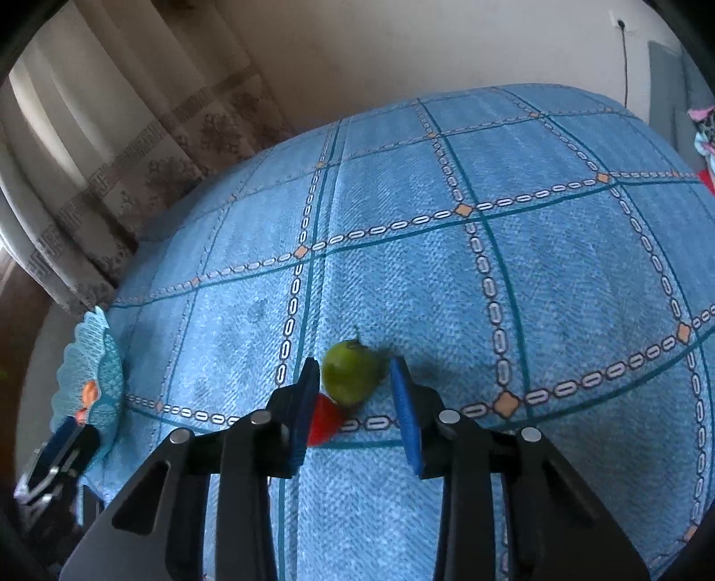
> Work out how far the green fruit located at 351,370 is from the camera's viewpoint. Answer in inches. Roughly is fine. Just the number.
5
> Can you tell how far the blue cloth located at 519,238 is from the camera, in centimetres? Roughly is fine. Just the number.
15
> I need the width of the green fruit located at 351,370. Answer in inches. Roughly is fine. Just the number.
1
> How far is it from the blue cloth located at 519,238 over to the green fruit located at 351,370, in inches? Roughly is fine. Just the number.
5
